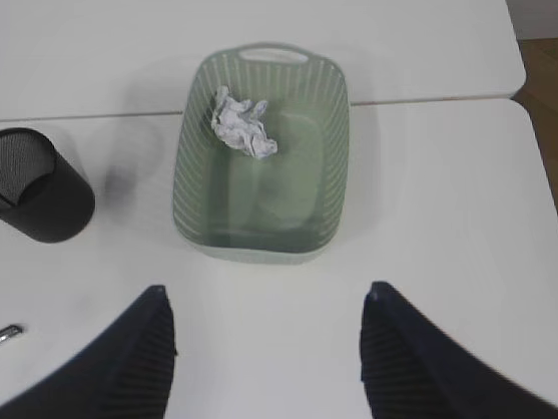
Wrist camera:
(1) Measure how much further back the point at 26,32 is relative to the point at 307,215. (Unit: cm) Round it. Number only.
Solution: 8
